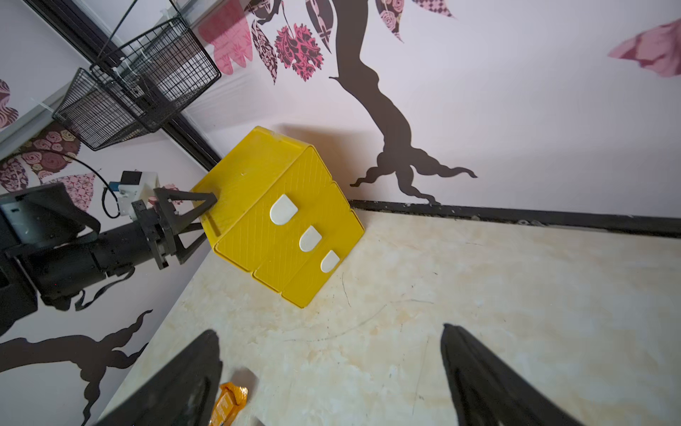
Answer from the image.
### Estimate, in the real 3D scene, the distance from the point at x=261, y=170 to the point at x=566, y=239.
roughly 0.443 meters

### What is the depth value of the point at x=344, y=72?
The camera is 0.366 meters from the point at x=344, y=72.

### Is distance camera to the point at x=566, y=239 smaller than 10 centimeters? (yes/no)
no

